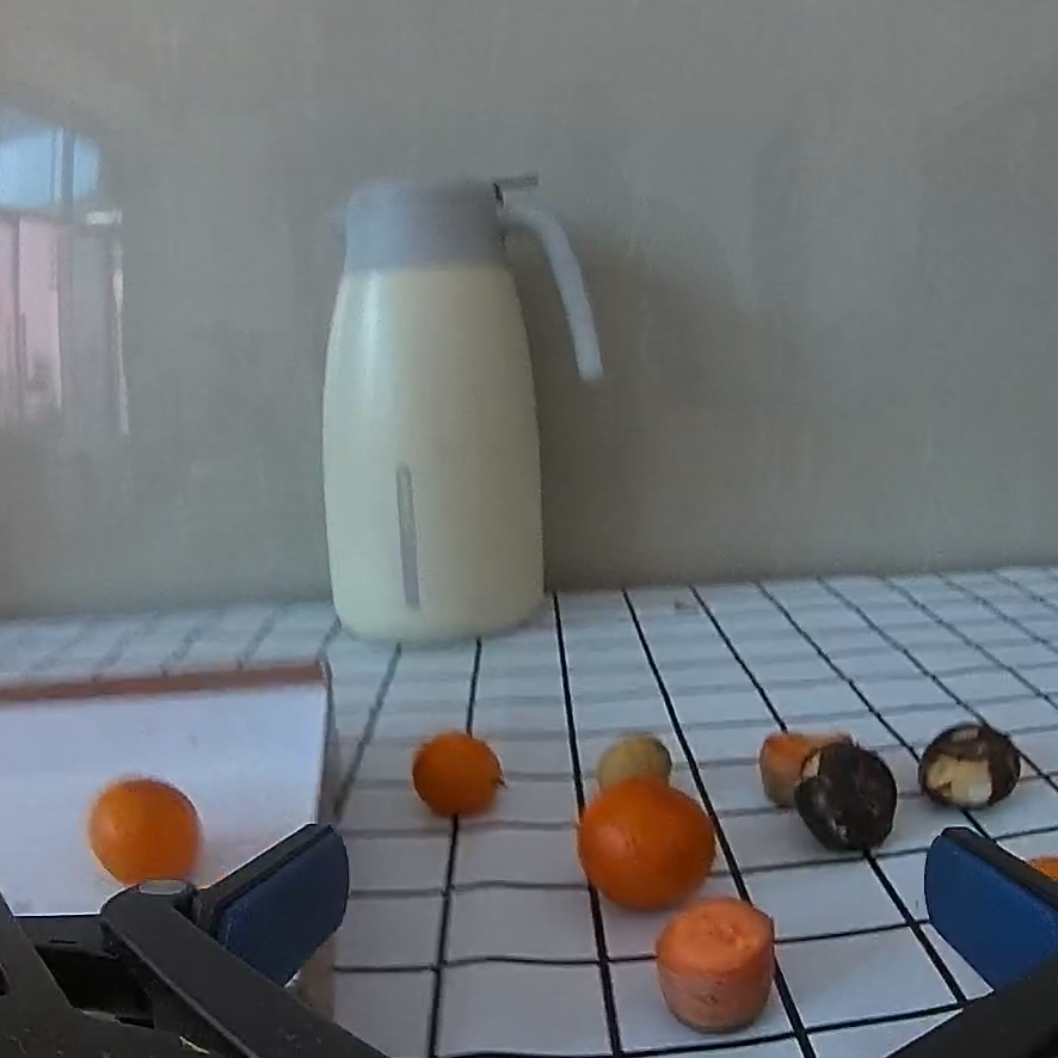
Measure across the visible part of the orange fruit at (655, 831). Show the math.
Real size ≈ 3.9 cm
Edge pixels: (598, 889), (689, 798)
Apparent size = √((689 − 598)² + (889 − 798)²) = 129 px
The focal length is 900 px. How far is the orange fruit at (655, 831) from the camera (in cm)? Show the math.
Distance from the camera = focal length × real size ÷ apparent size = 900 × 3.9 ÷ 129 = 27.2 cm
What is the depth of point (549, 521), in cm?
62.4
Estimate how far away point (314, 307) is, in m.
0.565
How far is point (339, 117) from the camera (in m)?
0.530
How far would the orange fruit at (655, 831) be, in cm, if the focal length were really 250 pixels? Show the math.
Distance from the camera = focal length × real size ÷ apparent size = 250 × 3.9 ÷ 129 = 7.6 cm
